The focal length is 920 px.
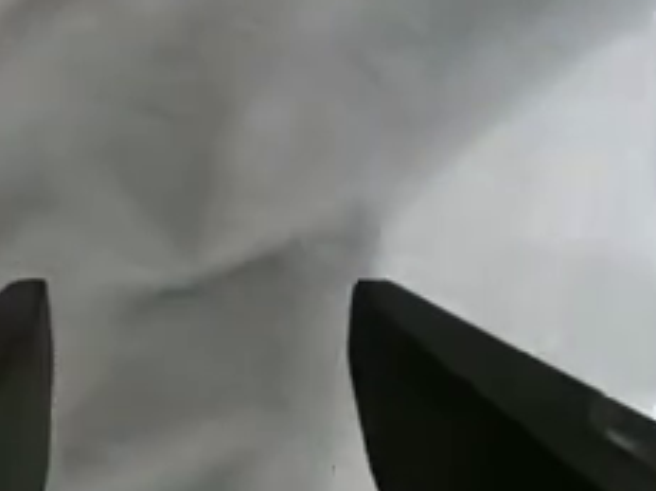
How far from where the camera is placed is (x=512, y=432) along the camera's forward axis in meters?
0.075

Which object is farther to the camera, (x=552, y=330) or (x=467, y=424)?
(x=552, y=330)

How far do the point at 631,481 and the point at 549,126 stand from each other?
185mm

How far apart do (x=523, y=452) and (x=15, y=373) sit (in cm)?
4.1

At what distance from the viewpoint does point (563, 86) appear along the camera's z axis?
0.248 m

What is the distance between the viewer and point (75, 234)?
0.599 feet

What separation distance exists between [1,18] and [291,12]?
0.207 ft

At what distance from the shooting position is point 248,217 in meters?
0.199

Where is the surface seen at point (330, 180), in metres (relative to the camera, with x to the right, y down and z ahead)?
(0.000, -0.015, 0.210)

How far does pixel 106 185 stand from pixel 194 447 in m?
0.058

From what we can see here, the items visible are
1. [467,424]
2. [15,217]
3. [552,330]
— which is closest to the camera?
[467,424]

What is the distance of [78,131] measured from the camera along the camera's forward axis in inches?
7.22

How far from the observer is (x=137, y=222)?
0.188 metres

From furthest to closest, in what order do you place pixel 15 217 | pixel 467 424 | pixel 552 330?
1. pixel 552 330
2. pixel 15 217
3. pixel 467 424

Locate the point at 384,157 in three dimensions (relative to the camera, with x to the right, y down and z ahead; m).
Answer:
(0.012, -0.020, 0.218)

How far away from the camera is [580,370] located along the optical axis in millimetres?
251

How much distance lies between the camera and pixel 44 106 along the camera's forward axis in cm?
18.1

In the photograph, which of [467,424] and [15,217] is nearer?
[467,424]

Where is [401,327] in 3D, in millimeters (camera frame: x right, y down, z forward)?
(7, 8, 96)

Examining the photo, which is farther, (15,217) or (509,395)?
(15,217)

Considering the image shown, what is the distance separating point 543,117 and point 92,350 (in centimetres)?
12.9

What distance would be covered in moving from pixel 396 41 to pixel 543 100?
49 millimetres

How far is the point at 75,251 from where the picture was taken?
18.2cm
